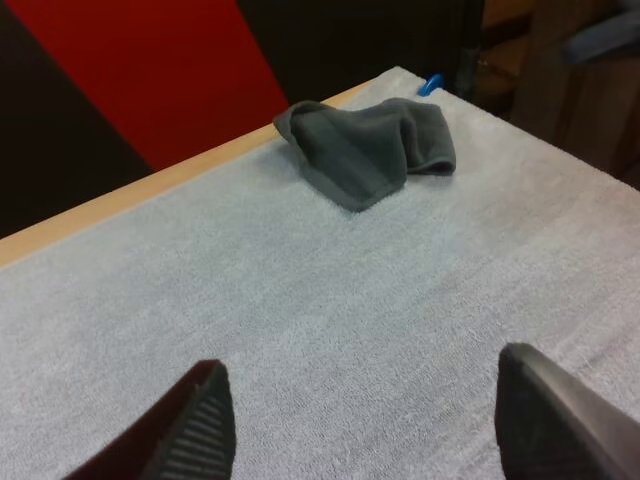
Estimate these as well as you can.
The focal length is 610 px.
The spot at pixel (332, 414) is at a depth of forty-nine centimetres.
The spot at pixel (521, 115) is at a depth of one hundred forty-eight centimetres.
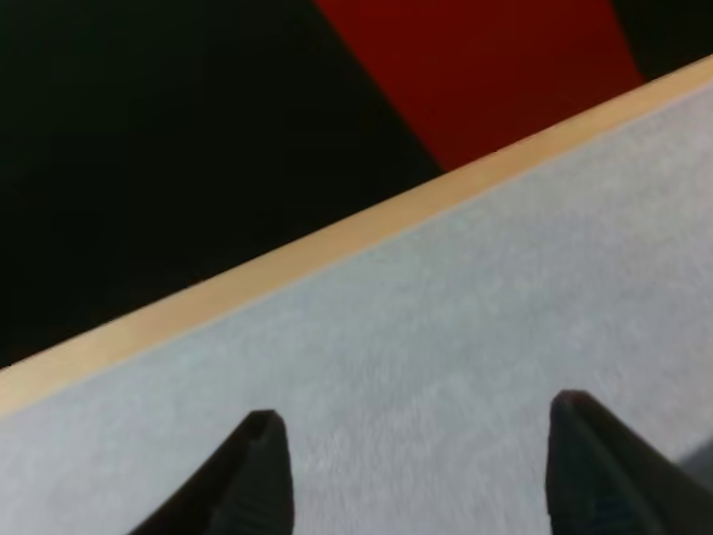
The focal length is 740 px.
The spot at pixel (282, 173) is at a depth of eighty centimetres.
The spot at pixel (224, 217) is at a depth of eighty-one centimetres.
